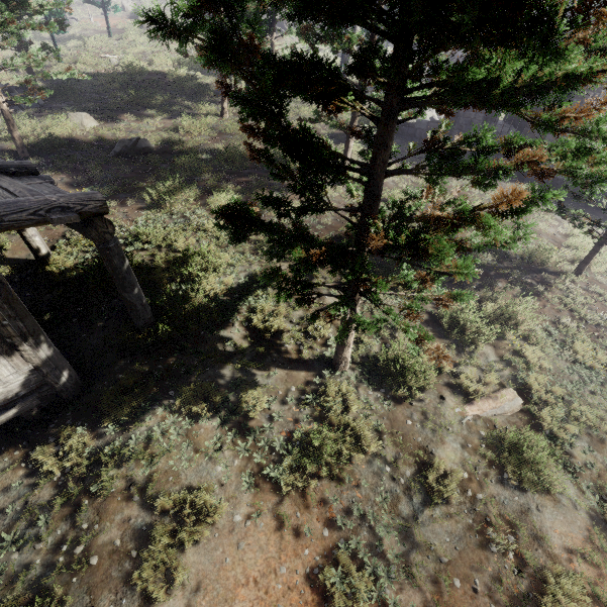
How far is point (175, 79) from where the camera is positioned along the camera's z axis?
24752 millimetres

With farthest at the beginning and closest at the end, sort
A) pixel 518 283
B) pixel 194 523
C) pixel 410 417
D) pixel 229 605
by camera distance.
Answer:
pixel 518 283 > pixel 410 417 > pixel 194 523 > pixel 229 605

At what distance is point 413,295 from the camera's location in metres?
6.18

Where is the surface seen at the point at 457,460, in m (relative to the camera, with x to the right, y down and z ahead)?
(3.09, 3.16, 6.40)

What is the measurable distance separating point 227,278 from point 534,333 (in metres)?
9.06

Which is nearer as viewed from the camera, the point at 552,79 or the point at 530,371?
the point at 552,79

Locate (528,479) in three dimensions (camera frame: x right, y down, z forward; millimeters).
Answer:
(4428, 3460, 6218)

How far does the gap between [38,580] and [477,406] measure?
27.8 feet

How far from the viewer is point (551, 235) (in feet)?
47.3

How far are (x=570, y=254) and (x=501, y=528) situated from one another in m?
12.1

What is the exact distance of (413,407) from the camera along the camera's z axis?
7194mm

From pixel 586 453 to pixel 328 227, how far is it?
32.2 feet

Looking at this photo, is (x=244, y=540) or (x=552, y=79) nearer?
(x=552, y=79)

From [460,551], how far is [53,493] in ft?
22.8

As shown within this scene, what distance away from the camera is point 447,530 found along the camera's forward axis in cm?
552

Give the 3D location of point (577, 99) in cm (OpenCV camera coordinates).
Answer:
(1364, -1014, 1620)

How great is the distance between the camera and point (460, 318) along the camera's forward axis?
9.18m

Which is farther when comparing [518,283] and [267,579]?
[518,283]

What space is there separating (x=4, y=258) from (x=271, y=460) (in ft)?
33.1

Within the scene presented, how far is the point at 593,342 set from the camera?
32.1 ft

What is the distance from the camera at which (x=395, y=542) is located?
212 inches

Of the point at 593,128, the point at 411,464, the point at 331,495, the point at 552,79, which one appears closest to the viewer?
the point at 552,79

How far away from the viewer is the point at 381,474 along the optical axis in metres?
6.15
